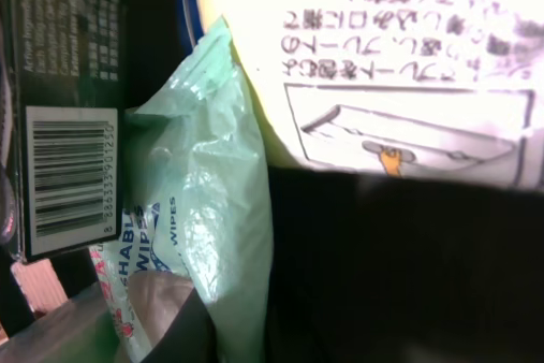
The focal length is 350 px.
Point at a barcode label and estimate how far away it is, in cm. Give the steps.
Position in the image: (72, 132)
Endpoints: (71, 107), (75, 244)
Span in pixels = √((75 − 71)² + (244 − 107)²) = 137 px
Real span ≈ 3.1 cm
Depth = focal length × real span ÷ span in pixels = 350 × 3.1 ÷ 137 = 7.9 cm
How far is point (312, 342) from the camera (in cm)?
6.0
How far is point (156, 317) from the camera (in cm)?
9.7
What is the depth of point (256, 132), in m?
0.061
